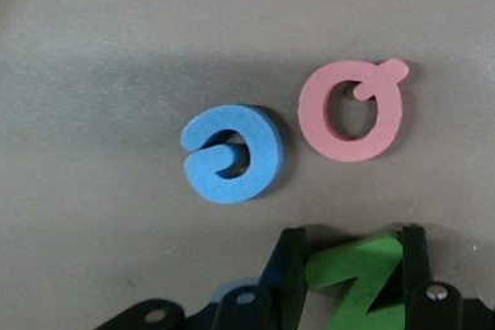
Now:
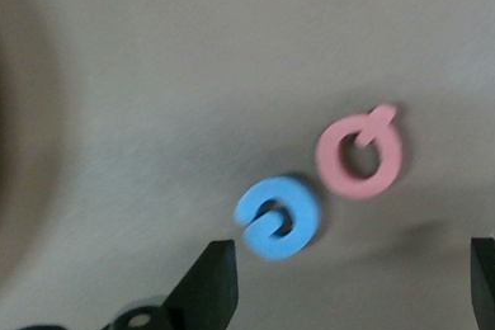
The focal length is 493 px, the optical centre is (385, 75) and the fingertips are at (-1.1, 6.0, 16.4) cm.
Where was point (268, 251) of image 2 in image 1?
[209, 190]
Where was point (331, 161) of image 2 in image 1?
[315, 108]
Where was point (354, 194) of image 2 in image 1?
[331, 154]
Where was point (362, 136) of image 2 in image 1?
[360, 88]
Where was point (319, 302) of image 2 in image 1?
[251, 266]
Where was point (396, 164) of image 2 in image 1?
[391, 133]
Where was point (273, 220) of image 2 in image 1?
[225, 155]
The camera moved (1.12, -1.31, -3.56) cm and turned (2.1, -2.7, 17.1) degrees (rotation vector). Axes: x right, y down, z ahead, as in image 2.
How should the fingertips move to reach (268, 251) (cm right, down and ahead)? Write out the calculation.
Match in image 1: (209, 190)
Lens distortion: small
Without the rotation = (209, 190) rotated by (-2.1, 2.7, -17.1) degrees = (277, 251)
Disparity in x = 277 - 268 = 9 px, too small to triangulate
Depth by eye ≈ 19.5 cm
Right of the camera = (x - centre x) * depth / focal length = (268 - 385) * 19.5 / 493 = -4.6 cm
Down from the camera = (y - centre y) * depth / focal length = (251 - 75) * 19.5 / 493 = 7.0 cm
Offset = (right, down, depth) - fingertips = (-4.6, 7.0, 19.5) - (-1.1, 6.0, 16.4) = (-3.5, 1.0, 3.1) cm
Between the fingers? no
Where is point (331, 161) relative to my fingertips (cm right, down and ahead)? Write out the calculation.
Match in image 1: (315, 108)
Lens distortion: small
Without the rotation = (315, 108) rotated by (-2.1, 2.7, -17.1) degrees = (353, 141)
Disparity in x = 353 - 331 = 22 px
Pixels from centre = 353 - 385 = -32 px
Depth = (focal length * move right - pixels from centre * move ahead) / disparity = (493 * 1.12 - (-32) * (-3.56)) / 22 = (552.16 - 113.92) / 22 = 438.24 / 22 = 19.9 cm
Right of the camera = (x - centre x) * depth / focal length = (331 - 385) * 19.9 / 493 = -2.2 cm
Down from the camera = (y - centre y) * depth / focal length = (161 - 75) * 19.9 / 493 = 3.5 cm
Offset = (right, down, depth) - fingertips = (-2.2, 3.5, 19.9) - (-1.1, 6.0, 16.4) = (-1.1, -2.5, 3.5) cm
Between the fingers? no
